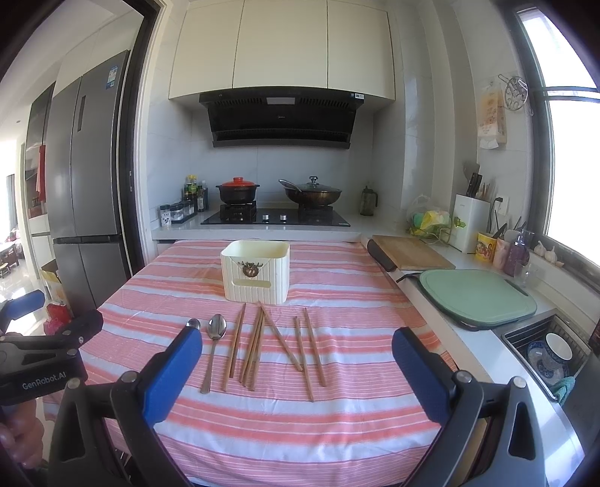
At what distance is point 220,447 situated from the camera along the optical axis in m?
0.215

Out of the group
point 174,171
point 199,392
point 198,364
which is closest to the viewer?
point 199,392

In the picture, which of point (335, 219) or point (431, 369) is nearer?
point (431, 369)

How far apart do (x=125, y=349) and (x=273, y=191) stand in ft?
4.373

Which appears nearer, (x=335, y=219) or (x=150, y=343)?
(x=150, y=343)

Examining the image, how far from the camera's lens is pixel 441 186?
3.063ft

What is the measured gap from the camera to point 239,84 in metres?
0.911

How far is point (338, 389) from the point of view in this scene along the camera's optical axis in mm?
324

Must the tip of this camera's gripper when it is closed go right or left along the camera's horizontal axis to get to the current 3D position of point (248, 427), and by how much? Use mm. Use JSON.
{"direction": "left", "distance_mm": 67}

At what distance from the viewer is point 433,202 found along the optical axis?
3.251 feet

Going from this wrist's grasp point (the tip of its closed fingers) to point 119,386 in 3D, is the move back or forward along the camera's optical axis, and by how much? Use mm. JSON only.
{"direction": "back", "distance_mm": 73}

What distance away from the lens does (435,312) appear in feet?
1.416

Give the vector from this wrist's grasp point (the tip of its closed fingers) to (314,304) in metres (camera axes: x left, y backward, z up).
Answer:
(-0.044, -0.439, -0.077)

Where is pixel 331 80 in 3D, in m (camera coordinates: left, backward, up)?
(-0.182, -0.920, 0.926)

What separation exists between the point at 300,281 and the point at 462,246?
749 millimetres

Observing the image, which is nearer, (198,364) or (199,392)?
(199,392)

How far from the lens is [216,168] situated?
1424 mm

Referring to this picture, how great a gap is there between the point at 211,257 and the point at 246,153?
906 mm

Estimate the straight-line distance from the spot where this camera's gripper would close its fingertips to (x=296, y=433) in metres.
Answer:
0.235

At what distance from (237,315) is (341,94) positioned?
1.148m

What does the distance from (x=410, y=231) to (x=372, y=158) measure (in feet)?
2.187

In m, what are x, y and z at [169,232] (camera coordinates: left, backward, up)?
(0.613, -0.995, 0.130)

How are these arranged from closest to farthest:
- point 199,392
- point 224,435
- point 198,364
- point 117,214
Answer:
1. point 224,435
2. point 199,392
3. point 198,364
4. point 117,214

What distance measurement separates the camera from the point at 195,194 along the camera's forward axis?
1.357m

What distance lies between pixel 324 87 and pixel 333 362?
120.2 cm

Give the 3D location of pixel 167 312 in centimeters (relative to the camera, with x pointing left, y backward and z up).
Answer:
(31.3, -49.0, -13.2)

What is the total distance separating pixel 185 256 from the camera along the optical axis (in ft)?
2.690
